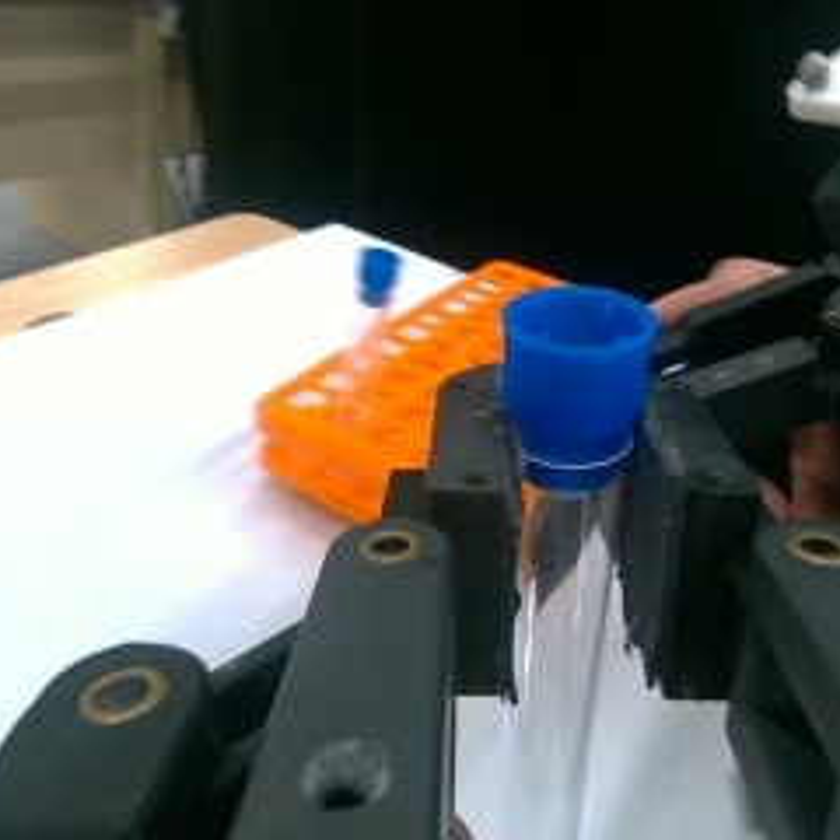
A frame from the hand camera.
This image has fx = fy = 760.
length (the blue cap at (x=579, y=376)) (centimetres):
2.7
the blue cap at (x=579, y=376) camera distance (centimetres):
9.1
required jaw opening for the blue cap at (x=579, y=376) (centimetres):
1.8
